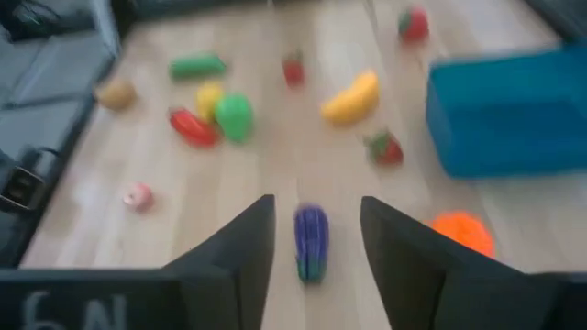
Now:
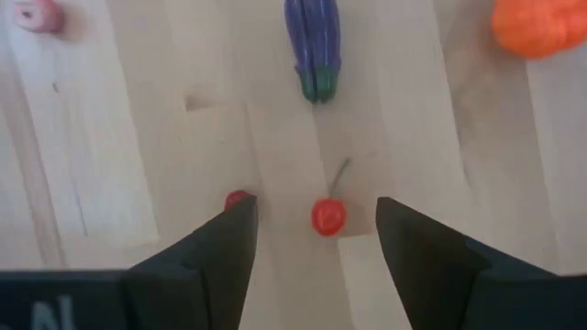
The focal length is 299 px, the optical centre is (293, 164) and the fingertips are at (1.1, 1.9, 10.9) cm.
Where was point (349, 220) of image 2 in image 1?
out of view
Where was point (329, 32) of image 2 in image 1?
[321, 238]
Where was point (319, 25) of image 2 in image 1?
[315, 232]
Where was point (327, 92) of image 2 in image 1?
[316, 276]
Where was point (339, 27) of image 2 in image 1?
[328, 235]
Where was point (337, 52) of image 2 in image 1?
[325, 251]
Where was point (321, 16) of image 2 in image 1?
[316, 226]
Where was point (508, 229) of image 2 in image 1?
out of view
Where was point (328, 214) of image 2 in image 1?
out of view
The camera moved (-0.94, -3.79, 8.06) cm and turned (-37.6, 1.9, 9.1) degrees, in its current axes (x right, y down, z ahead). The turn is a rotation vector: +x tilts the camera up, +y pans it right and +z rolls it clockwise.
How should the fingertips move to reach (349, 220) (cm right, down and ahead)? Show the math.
Same point in image 1: out of view, so can't triangulate
Estimated depth ~ 21.2 cm
Right of the camera = (x - centre x) * depth / focal length = (349 - 293) * 21.2 / 299 = 4.0 cm
Down from the camera = (y - centre y) * depth / focal length = (220 - 164) * 21.2 / 299 = 4.0 cm
From the fingertips = (right, down, depth) - fingertips = (4.0, 4.0, 21.2) - (1.1, 1.9, 10.9) = (2.9, 2.1, 10.3) cm
Is that point where the fingertips would close? no
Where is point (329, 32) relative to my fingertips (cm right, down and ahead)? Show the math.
Same point in image 1: (321, 238)
Lens distortion: small
Corrected for the turn = (321, 238) rotated by (37.6, -1.9, -9.1) degrees = (307, 29)
Disparity in x = 307 - 329 = -22 px
Pixels from centre = 307 - 293 = 14 px
Depth = (focal length * move right - pixels from centre * move ahead) / disparity = (299 * (-0.94) - 14 * 8.06) / (-22) = (-281.06 - 112.84) / (-22) = -393.9 / (-22) = 17.9 cm
Right of the camera = (x - centre x) * depth / focal length = (329 - 293) * 17.9 / 299 = 2.2 cm
Down from the camera = (y - centre y) * depth / focal length = (32 - 164) * 17.9 / 299 = -7.9 cm
From the fingertips = (right, down, depth) - fingertips = (2.2, -7.9, 17.9) - (1.1, 1.9, 10.9) = (1.1, -9.8, 7.0) cm
Is that point where the fingertips would close? no
